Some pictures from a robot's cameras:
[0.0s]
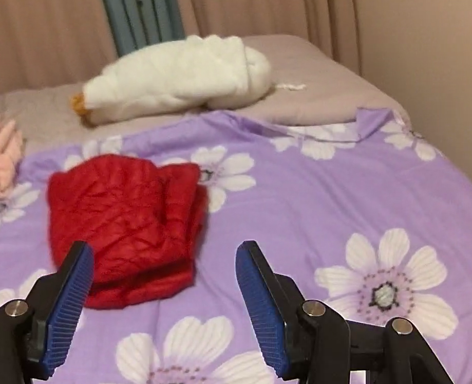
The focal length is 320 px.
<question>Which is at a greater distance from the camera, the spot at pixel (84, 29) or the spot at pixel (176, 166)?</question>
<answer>the spot at pixel (84, 29)</answer>
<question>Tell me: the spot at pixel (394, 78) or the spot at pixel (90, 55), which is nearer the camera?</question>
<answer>the spot at pixel (394, 78)</answer>
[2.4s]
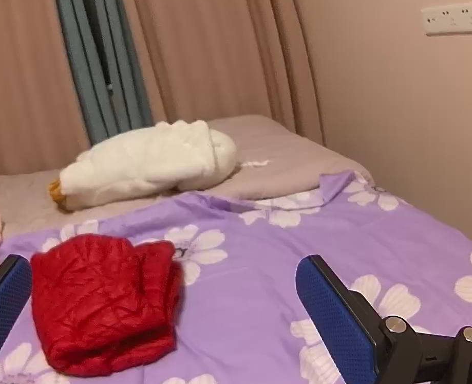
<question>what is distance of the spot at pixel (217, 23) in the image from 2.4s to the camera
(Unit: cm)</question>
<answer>146.1 cm</answer>
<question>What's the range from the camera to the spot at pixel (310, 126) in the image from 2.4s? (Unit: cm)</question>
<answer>160.6 cm</answer>
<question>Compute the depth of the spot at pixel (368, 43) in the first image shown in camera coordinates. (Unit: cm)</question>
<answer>118.4 cm</answer>
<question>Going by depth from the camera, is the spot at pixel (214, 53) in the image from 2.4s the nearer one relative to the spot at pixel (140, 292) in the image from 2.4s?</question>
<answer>no</answer>
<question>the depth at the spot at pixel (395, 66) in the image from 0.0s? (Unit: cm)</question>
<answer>106.3 cm</answer>
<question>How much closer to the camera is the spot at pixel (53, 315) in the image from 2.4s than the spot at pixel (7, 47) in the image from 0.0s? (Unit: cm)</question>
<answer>71.6 cm</answer>
